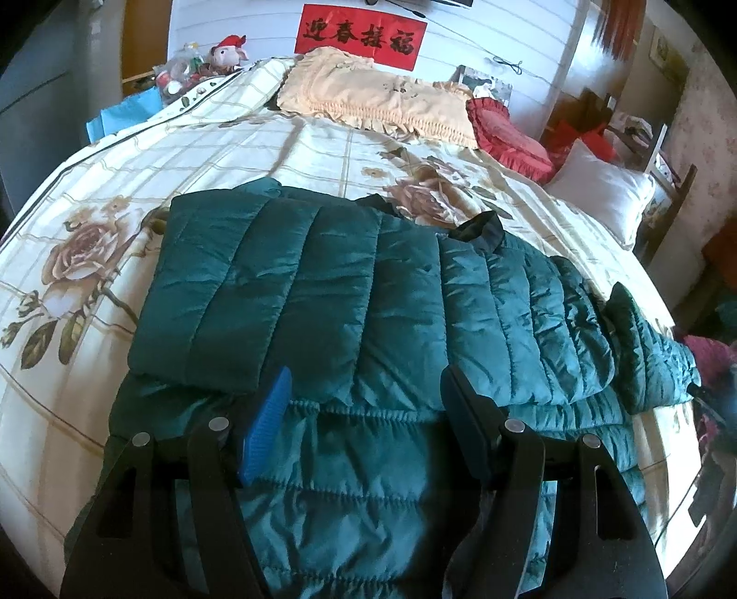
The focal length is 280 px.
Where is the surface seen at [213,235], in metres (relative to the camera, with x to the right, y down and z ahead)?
(-0.108, -0.047, 0.178)

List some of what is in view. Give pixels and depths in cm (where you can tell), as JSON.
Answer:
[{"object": "white pillow", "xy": [604, 194]}, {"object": "smooth panel", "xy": [258, 286], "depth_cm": 16.3}, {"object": "stuffed toy", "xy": [228, 50]}, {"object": "jacket", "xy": [368, 295], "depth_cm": 17.0}, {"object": "peach frilled pillow", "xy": [382, 101], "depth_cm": 71.6}, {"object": "red cushion", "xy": [506, 134], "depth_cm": 76.1}]

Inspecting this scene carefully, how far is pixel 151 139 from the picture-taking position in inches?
15.54

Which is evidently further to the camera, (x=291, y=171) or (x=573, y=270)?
(x=291, y=171)

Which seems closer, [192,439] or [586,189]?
[192,439]

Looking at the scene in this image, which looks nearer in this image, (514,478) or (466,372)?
(514,478)

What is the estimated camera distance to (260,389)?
0.09 meters

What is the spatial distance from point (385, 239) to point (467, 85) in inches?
44.36

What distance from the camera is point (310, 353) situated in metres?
0.15

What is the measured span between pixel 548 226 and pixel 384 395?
453mm

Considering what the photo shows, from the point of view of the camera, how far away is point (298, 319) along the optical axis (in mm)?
155

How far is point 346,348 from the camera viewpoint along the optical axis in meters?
0.15

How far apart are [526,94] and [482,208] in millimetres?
993

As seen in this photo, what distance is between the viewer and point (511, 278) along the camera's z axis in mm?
220

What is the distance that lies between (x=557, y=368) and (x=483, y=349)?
84 mm

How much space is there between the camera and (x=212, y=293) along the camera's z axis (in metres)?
0.15

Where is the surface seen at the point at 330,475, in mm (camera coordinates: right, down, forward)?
(-17, 87, 122)

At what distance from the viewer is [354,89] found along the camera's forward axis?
0.71m
